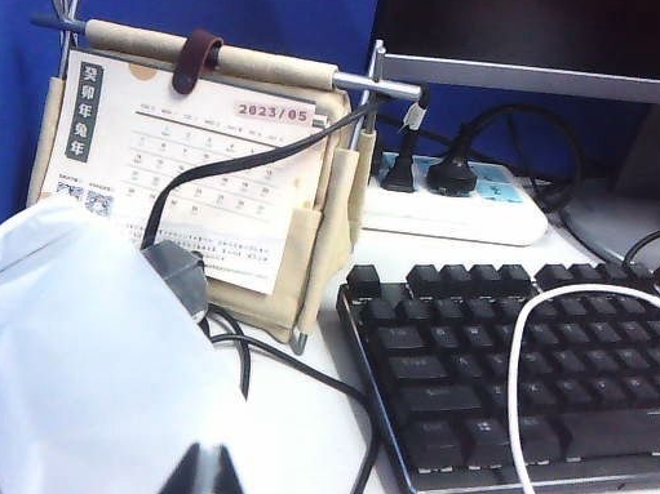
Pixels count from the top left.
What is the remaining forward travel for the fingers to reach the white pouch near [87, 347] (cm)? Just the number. 12.6
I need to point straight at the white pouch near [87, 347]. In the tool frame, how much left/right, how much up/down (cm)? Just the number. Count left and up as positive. (6.7, -8.9)
